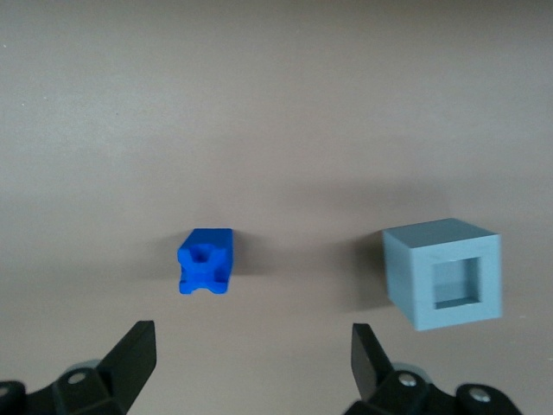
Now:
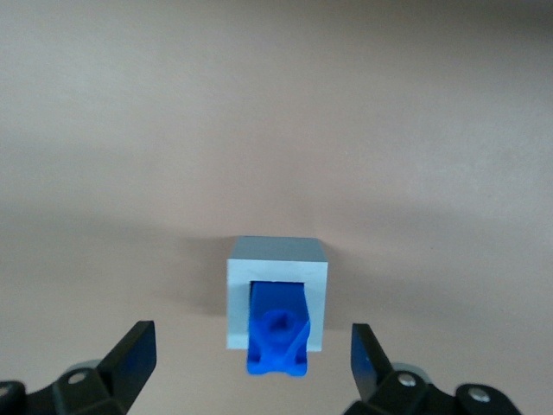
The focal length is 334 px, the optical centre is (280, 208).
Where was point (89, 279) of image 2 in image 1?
[253, 300]
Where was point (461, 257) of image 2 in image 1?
out of view
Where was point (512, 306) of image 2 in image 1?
out of view
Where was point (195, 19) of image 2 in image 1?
[316, 36]
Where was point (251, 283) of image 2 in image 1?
[433, 264]
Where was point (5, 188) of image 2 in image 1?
[164, 232]
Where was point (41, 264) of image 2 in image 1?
[207, 295]
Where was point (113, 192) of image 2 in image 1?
[264, 213]
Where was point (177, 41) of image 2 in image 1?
[303, 59]
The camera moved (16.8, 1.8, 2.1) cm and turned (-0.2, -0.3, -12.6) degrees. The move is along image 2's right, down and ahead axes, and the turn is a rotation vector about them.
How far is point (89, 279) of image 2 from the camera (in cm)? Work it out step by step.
Same point in image 1: (253, 300)
Lens distortion: small
With the camera's turn undone = (253, 300) rotated by (0.2, 0.3, 12.6) degrees = (236, 291)
Parallax in x = 236 − 89 = 147 px
Pixels from centre = 236 − 280 = -44 px
Depth = (focal length × move right − pixels from centre × move ahead) ÷ parallax = (334 × 16.8 − (-44) × 2.1) ÷ 147 = (5611.2 − (-92.4)) ÷ 147 = 5703.6 ÷ 147 = 38.8 cm
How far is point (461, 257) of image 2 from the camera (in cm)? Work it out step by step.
Same point in image 1: out of view, so can't triangulate
Depth ≈ 38.8 cm
